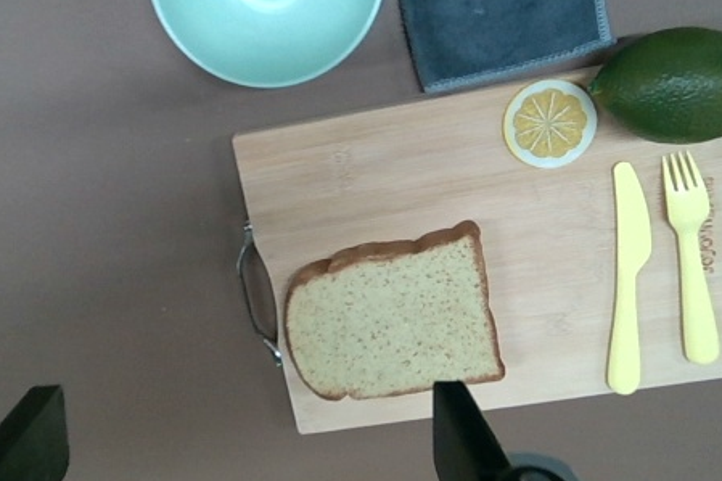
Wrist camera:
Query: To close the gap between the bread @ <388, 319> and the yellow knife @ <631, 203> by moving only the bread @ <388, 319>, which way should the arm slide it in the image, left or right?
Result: right
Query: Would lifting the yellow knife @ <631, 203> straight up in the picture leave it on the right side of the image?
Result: yes
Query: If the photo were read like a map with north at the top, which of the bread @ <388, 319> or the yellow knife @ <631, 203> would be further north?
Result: the yellow knife
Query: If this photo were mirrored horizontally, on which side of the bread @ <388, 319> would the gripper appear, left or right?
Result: right
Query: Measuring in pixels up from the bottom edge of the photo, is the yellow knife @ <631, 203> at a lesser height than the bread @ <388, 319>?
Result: no
